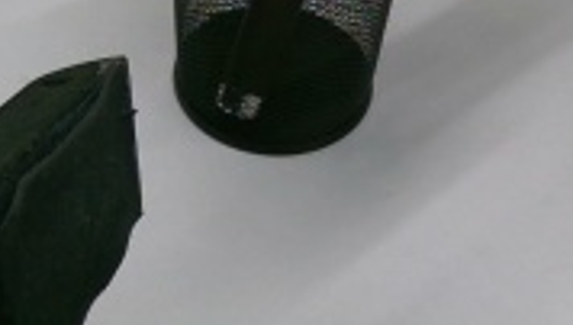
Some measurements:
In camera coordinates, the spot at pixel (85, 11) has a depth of 13 inches.
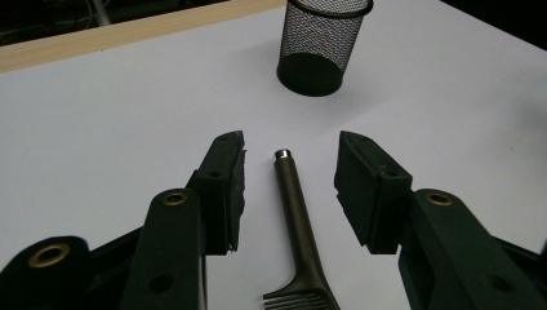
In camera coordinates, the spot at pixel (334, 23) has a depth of 10 inches.
